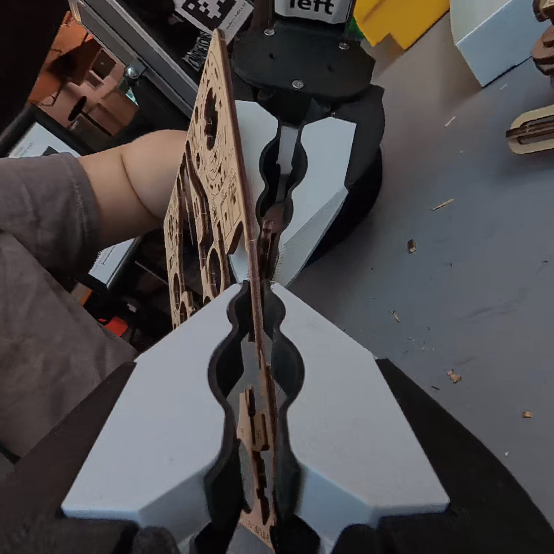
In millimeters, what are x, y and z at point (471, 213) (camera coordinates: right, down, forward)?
(95, -29, 205)

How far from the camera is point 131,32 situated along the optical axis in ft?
2.16

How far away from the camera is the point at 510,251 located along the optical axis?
0.566 ft

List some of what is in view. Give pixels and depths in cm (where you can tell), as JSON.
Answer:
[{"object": "white box", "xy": [493, 12]}, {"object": "thin laser-cut wooden sheet", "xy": [206, 171], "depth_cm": 18.4}]

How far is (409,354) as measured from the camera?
176mm

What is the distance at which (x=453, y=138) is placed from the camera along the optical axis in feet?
0.85

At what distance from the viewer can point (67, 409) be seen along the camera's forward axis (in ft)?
0.97

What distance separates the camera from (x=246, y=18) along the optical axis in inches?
63.52

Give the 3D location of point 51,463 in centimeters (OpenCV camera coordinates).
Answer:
(-4.1, 3.4, 6.6)

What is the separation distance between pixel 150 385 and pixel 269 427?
4.9cm

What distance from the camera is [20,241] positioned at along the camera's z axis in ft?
1.25

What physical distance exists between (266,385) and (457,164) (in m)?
0.18

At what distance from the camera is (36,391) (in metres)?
0.29
